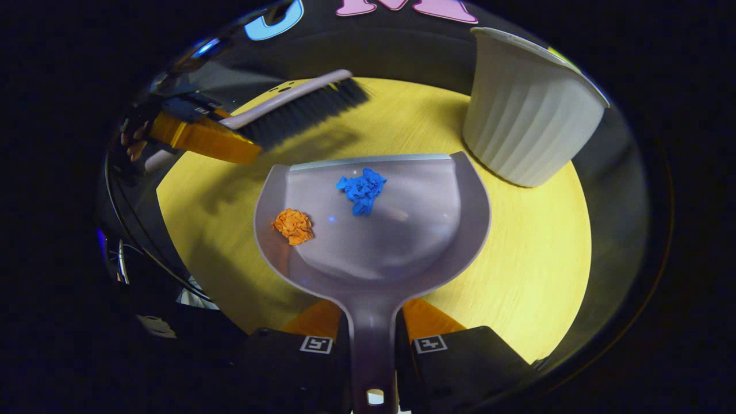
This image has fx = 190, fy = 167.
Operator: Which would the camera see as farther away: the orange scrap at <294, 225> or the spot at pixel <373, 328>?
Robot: The orange scrap at <294, 225>.
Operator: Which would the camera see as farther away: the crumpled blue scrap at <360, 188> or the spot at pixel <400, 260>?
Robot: The crumpled blue scrap at <360, 188>.
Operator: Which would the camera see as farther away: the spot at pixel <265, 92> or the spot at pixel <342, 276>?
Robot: The spot at pixel <265, 92>.
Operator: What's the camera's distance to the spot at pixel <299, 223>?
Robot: 164mm.
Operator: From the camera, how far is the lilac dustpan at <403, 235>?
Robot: 158mm.
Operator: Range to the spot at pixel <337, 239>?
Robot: 164mm.
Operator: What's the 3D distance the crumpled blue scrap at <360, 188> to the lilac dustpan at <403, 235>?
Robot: 63mm.
